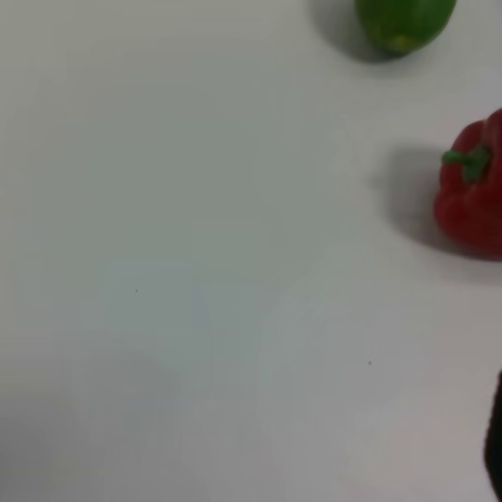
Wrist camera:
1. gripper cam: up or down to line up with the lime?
up
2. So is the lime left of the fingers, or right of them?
right
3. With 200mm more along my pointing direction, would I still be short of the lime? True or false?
true
